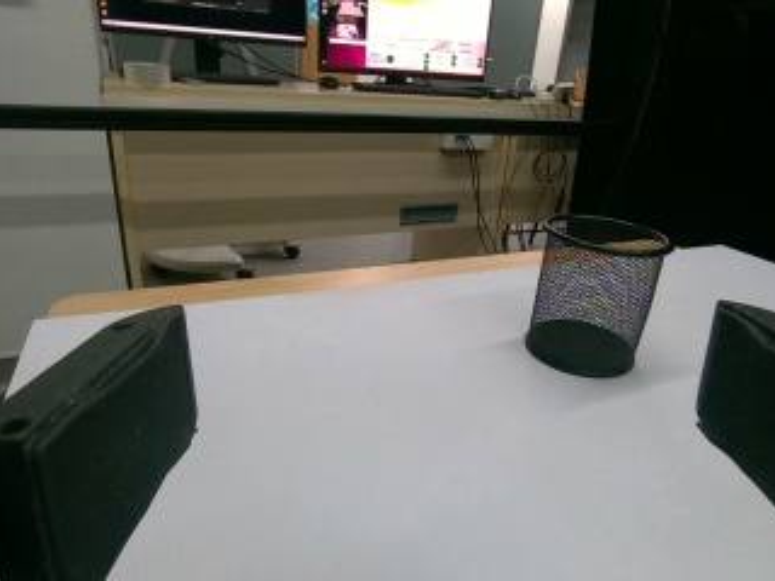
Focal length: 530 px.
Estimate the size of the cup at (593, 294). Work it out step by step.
Actual span ≈ 12.6 cm
Opposite edges: (574, 374), (612, 219)
Span in pixels = √((612 − 574)² + (374 − 219)²) = 160 px
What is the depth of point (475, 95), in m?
1.738
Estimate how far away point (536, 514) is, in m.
0.254
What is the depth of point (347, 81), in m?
1.792
